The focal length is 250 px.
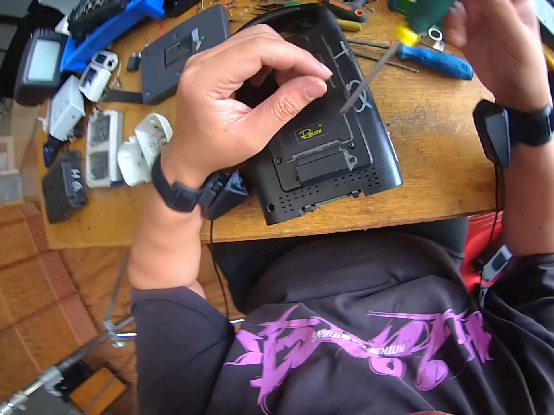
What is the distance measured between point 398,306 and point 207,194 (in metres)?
0.26

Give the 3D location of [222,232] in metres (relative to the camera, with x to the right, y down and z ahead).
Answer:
(-0.078, 0.035, 0.347)

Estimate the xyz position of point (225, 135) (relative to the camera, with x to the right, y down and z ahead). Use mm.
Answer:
(-39, -53, 175)

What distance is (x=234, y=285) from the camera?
0.52 m

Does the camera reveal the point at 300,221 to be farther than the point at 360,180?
Yes

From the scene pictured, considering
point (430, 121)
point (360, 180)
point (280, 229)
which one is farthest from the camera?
point (280, 229)

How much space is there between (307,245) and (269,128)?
0.32 m

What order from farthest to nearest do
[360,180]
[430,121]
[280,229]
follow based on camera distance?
[280,229] → [430,121] → [360,180]

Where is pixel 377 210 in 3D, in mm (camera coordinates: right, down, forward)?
(123, 4, 285)

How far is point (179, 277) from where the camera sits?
0.31 m

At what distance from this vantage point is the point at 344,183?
211 millimetres

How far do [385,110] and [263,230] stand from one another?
220 millimetres

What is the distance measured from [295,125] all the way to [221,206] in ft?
0.39

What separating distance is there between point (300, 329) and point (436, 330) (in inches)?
6.55

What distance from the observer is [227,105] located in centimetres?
16.4

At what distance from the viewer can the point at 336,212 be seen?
0.30 metres

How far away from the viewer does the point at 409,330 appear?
23.7 cm

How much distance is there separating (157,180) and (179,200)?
3.3 cm

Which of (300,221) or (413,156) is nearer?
(413,156)

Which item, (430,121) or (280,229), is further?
(280,229)

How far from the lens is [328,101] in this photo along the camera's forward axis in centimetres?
19.3

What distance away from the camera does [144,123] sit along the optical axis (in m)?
0.33

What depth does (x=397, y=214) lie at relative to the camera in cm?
27.7
